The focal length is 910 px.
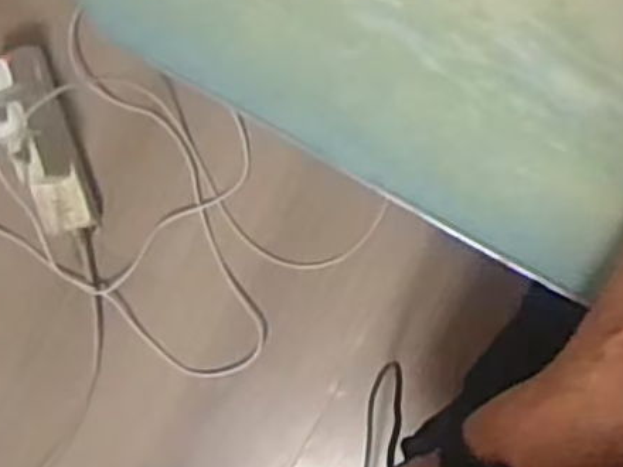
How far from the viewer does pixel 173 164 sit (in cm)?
90.7

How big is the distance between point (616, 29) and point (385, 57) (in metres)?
0.092

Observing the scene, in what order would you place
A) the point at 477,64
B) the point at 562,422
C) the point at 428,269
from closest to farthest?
the point at 562,422 → the point at 477,64 → the point at 428,269

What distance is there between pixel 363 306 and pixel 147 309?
0.218 m

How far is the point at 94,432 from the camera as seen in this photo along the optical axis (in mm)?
953

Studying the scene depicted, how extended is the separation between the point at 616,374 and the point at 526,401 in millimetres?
40

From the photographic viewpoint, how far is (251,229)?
90.9 centimetres

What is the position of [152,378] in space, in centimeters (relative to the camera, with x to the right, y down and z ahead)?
(-16.3, 15.0, 93.3)

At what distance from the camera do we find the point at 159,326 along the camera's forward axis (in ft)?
3.029

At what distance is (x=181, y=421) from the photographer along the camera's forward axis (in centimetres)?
93.4

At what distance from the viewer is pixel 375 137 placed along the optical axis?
1.249ft

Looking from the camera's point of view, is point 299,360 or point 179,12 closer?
point 179,12

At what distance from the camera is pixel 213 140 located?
2.981ft

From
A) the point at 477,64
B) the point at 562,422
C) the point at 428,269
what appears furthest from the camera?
the point at 428,269

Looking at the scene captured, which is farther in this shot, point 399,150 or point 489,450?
point 399,150

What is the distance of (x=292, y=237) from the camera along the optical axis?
2.974ft

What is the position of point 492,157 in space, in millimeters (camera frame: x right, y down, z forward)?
(74, -31, 375)

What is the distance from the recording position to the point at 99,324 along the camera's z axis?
36.79 inches

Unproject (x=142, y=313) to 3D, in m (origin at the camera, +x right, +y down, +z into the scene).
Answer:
(-0.171, 0.082, 0.925)

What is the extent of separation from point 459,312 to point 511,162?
51.9cm

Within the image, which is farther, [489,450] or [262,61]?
[262,61]

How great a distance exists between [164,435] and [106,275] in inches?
6.92

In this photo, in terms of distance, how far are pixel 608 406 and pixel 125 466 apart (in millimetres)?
718
